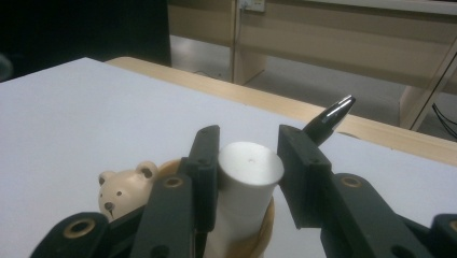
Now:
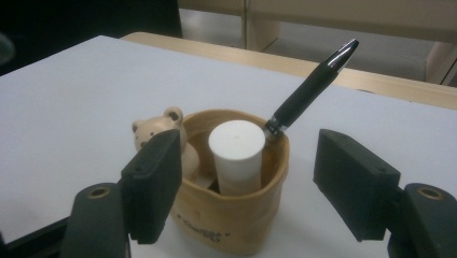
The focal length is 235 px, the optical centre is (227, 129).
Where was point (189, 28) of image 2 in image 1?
[178, 54]
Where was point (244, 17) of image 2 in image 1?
[232, 49]
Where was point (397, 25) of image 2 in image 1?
[373, 68]
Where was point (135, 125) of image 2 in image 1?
[102, 176]
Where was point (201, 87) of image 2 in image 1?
[184, 121]
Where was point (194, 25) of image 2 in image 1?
[184, 51]
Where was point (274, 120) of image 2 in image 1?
hidden
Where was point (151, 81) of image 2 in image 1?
[133, 110]
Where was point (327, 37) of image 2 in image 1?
[310, 72]
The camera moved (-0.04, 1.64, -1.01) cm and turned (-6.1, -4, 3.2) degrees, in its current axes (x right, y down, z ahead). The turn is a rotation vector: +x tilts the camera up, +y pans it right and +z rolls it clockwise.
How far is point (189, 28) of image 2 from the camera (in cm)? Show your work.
In image 1: (178, 54)
Lens distortion: small
Without the rotation = (178, 54) rotated by (6.1, 4, -3.2) degrees = (188, 29)
Parallax in x = 188 - 189 = -1 px, too small to triangulate
Depth by eye: about 243.3 cm
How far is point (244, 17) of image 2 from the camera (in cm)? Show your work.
In image 1: (232, 49)
Lens distortion: small
Without the rotation = (232, 49) rotated by (6.1, 4, -3.2) degrees = (244, 19)
Parallax in y = 19 - 17 = 2 px, too small to triangulate
Depth by eye: about 161.1 cm
